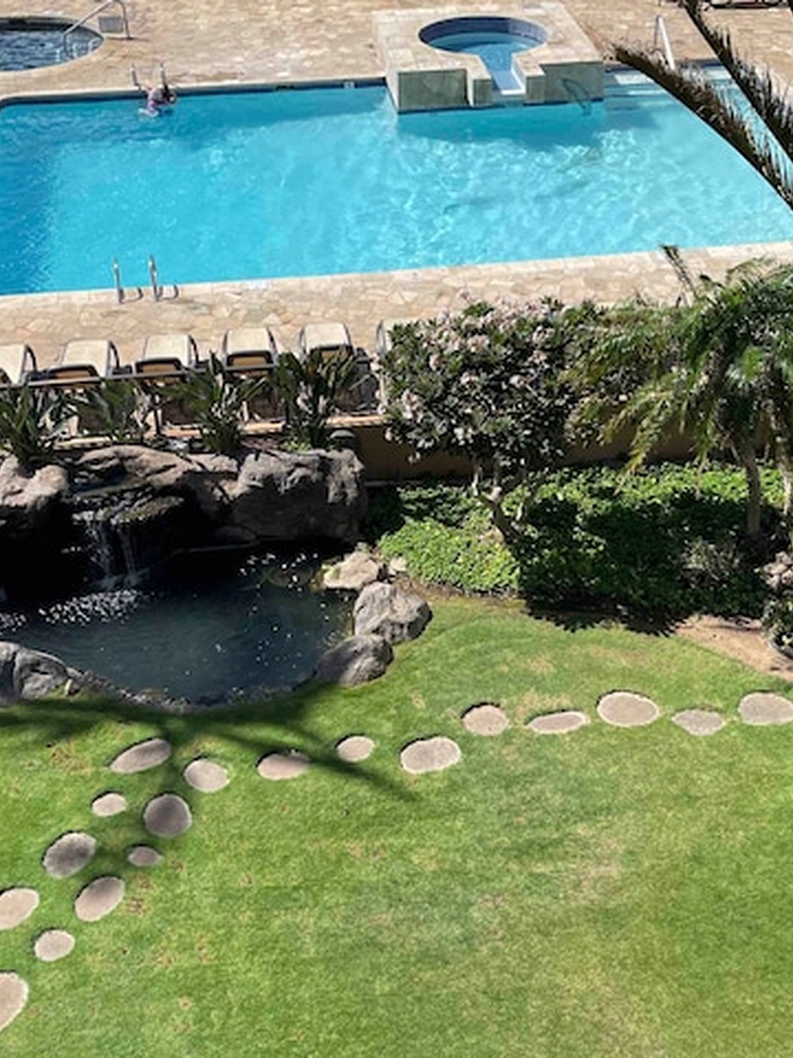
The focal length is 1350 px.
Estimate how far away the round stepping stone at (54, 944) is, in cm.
960.9
